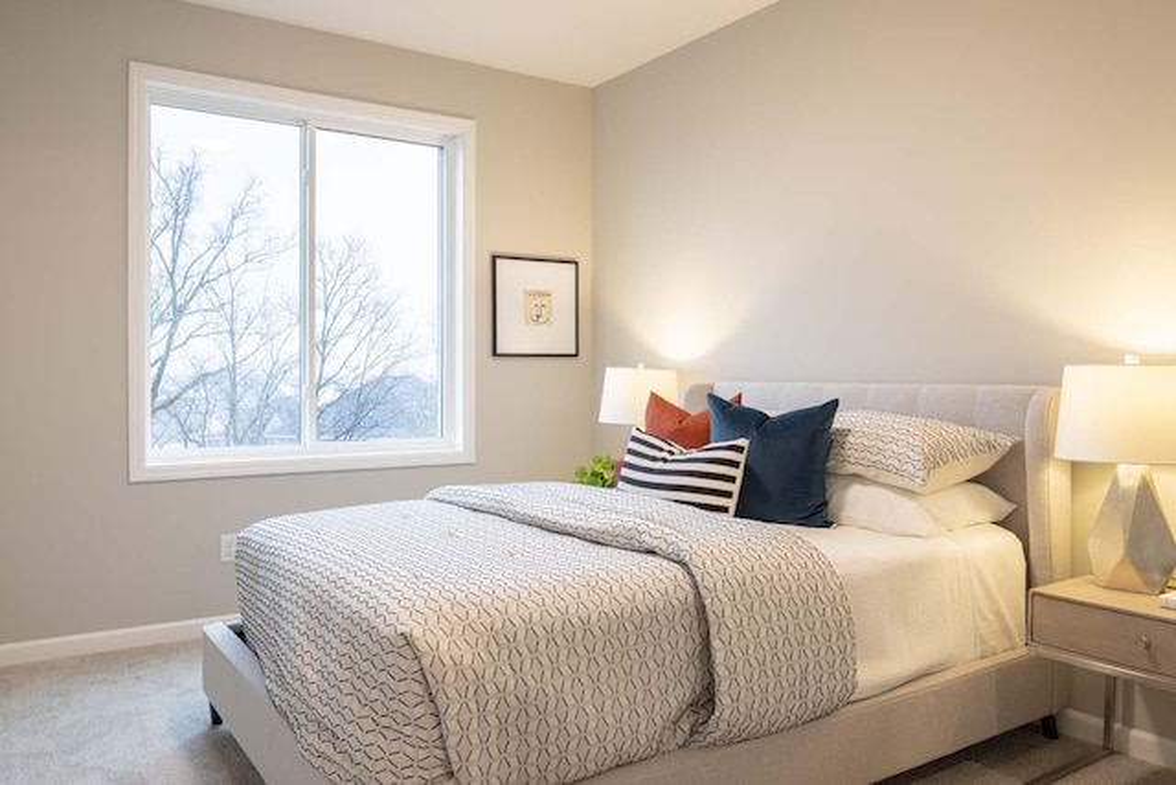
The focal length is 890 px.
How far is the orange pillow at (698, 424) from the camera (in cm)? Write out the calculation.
Endpoints: (647, 402), (742, 403)
Real size ≈ 35.7 cm
Size in pixels = √((742 − 647)² + (403 − 402)²) = 95 px
Depth = focal length × real size / size in pixels = 890 × 35.7 / 95 = 334.5 cm
